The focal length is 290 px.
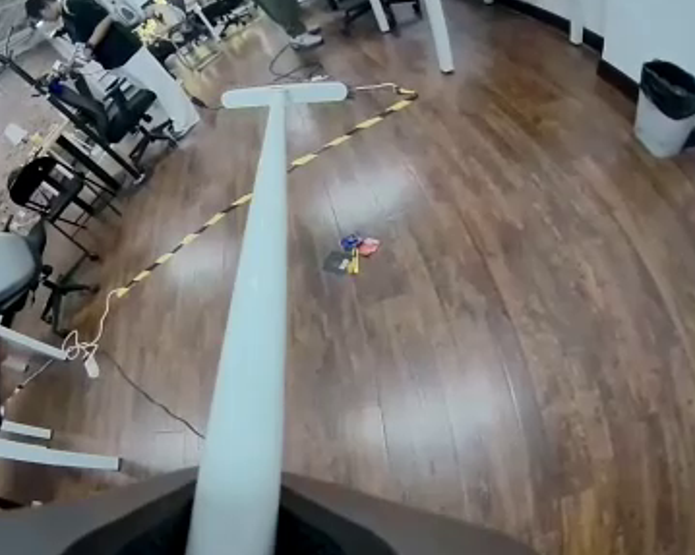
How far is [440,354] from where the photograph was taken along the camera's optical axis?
2.636ft

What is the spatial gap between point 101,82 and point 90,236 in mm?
4283

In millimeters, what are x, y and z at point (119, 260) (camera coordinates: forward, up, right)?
(1495, 163, -1431)

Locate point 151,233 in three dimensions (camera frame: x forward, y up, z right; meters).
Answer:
(1.506, 0.313, -1.152)

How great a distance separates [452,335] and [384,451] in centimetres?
35.7

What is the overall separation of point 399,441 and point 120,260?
1.834m

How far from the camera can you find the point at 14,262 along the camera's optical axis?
0.063 metres

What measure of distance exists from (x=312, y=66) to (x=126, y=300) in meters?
2.056

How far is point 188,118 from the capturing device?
6.851 feet

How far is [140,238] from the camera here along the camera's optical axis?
1.524 metres

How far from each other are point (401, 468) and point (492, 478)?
0.730 ft

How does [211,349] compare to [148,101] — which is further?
[148,101]

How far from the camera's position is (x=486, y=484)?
614 millimetres

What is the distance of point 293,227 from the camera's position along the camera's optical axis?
1182 mm

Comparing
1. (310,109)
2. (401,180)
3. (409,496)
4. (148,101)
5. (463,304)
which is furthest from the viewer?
(148,101)

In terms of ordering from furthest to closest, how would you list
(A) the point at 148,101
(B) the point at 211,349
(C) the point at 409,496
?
(A) the point at 148,101 > (B) the point at 211,349 > (C) the point at 409,496

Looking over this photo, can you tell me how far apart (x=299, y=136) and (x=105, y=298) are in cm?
147.6

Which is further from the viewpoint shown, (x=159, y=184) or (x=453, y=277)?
(x=159, y=184)

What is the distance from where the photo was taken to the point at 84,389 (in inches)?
40.04

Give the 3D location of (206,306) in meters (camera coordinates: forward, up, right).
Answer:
(1.091, -0.110, -0.569)

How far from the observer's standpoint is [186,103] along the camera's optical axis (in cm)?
201.8

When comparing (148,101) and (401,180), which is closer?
(401,180)

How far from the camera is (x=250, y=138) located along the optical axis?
167.8cm
